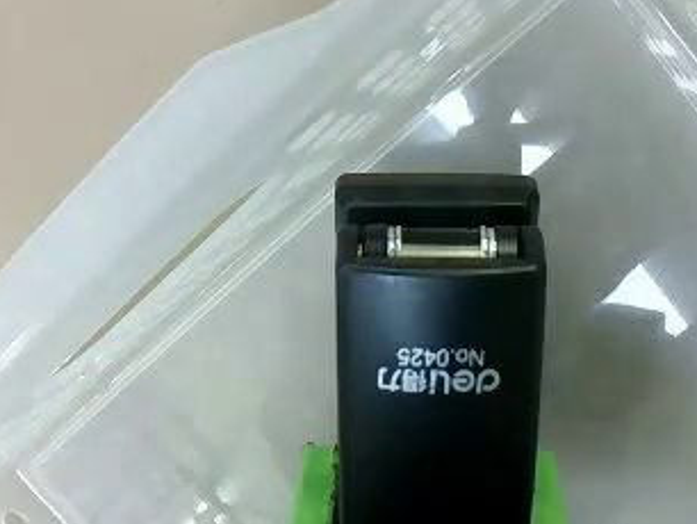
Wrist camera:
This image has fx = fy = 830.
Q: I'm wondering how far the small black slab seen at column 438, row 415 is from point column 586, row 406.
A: 8.1 centimetres
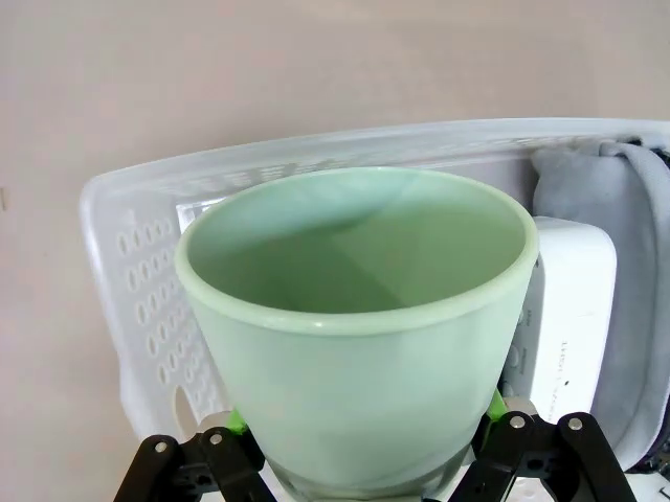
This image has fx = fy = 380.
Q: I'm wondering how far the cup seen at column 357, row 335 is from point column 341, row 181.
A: 6.4 centimetres
